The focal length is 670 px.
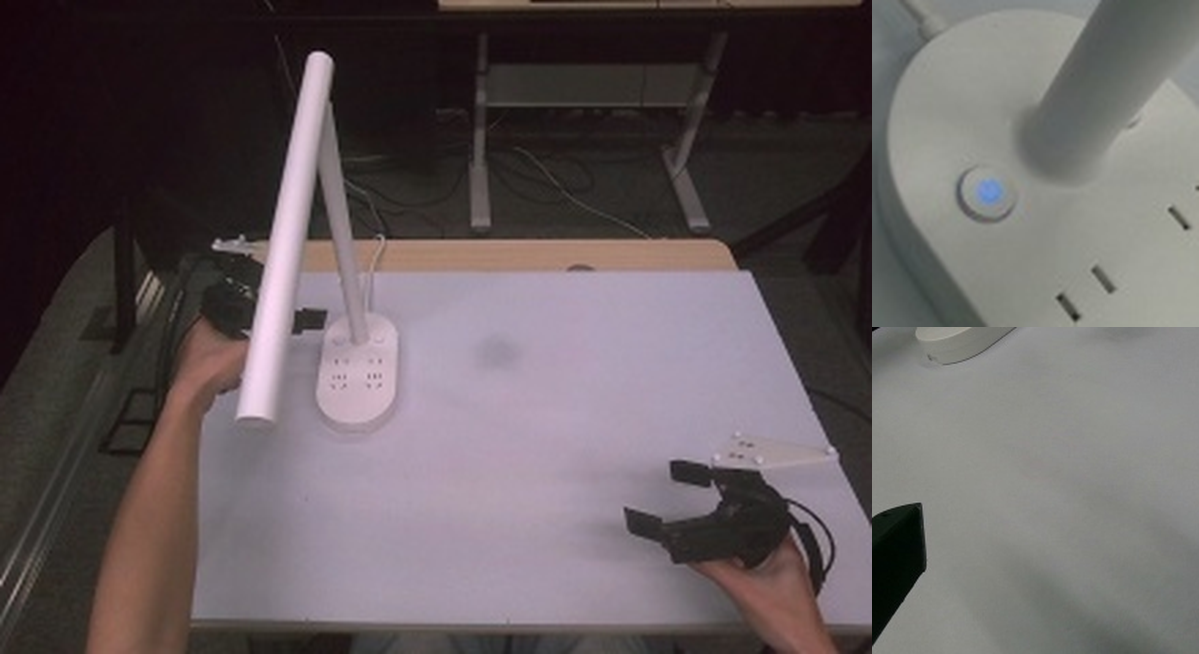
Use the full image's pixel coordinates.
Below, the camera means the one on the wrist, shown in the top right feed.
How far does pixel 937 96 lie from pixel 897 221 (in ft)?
0.12

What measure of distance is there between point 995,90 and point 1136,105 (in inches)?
2.07

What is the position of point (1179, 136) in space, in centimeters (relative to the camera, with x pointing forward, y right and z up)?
(20.9, 4.3, 0.9)

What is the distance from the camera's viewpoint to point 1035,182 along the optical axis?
0.615 feet

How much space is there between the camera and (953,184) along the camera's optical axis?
0.591 feet

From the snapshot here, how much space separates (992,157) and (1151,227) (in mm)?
48

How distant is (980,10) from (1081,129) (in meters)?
0.10

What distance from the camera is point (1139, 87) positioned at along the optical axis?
0.492 feet

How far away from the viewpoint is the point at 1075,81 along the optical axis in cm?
15.7

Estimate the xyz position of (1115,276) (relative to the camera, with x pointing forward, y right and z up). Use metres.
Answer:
(0.183, 0.020, -0.029)

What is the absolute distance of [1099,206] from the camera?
190 millimetres

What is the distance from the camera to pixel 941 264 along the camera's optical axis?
172 millimetres

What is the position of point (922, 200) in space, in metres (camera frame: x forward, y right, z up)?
(0.176, -0.030, -0.010)

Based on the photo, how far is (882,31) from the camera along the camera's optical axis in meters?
0.23

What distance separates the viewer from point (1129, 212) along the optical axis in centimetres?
19.3

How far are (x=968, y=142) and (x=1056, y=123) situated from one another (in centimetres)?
2.9

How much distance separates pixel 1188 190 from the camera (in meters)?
0.20
